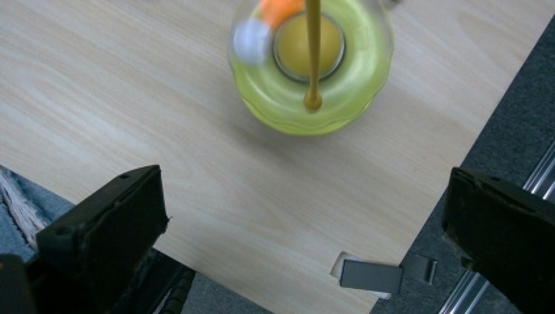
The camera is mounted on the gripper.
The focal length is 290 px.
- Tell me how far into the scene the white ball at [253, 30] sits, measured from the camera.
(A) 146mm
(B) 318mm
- (A)
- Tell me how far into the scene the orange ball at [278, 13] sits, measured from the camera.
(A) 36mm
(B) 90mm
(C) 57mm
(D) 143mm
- (D)
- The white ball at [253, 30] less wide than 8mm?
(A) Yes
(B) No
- (B)
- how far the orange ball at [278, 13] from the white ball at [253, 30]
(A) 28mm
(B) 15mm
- (B)
